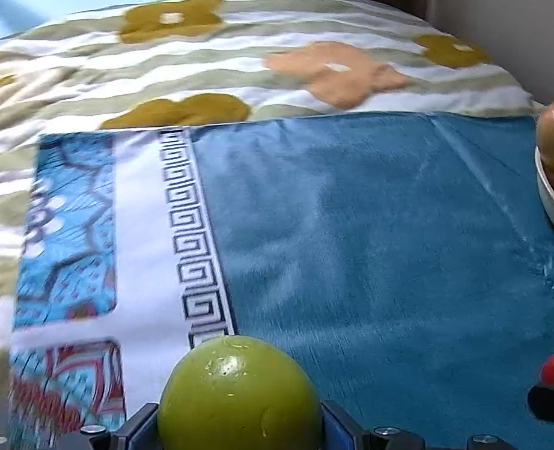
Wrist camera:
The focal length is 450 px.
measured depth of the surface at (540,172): 331 mm
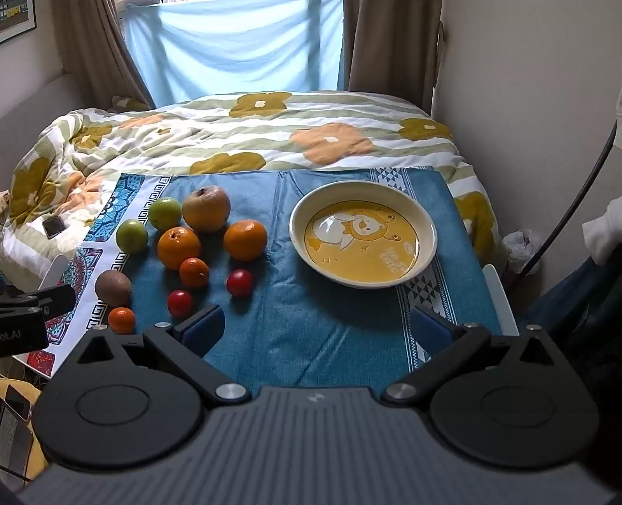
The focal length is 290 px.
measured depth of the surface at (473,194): 746 mm
